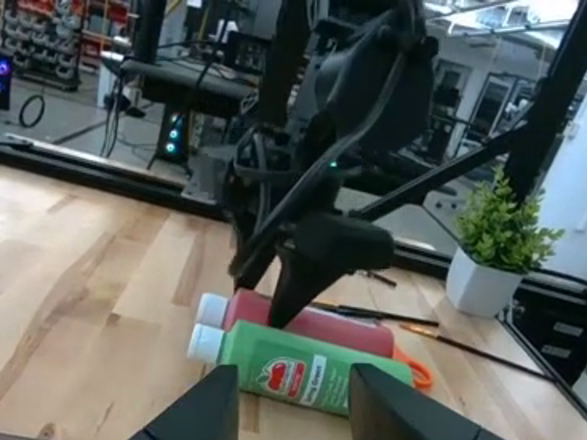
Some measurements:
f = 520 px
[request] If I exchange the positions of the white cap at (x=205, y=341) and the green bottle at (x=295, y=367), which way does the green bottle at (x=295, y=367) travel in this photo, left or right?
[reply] left
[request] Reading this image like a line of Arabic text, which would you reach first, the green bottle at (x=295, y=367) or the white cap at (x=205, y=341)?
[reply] the green bottle
